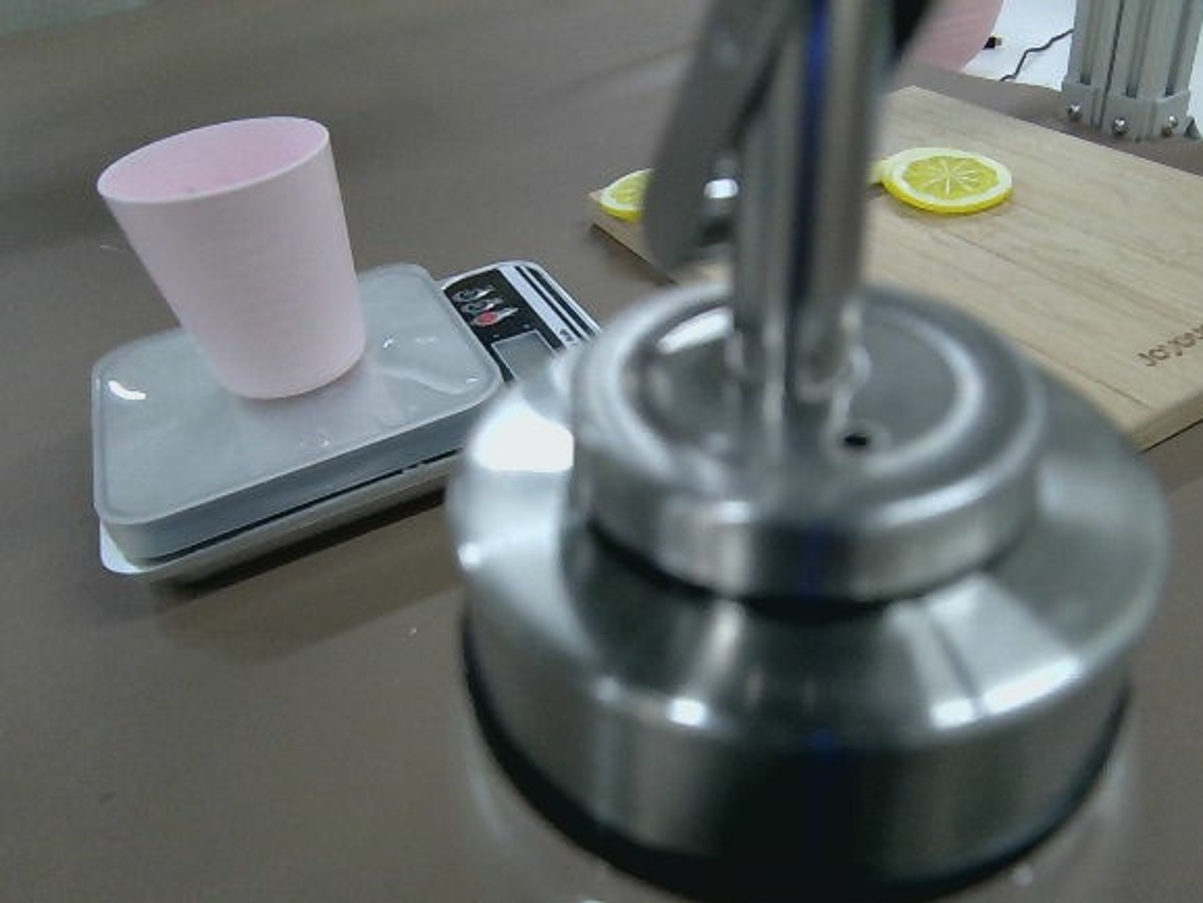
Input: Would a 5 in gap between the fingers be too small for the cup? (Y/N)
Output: N
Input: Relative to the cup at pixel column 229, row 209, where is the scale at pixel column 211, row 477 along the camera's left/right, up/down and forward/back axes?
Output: Left by 0.7 in, down by 3.3 in, forward by 1.1 in
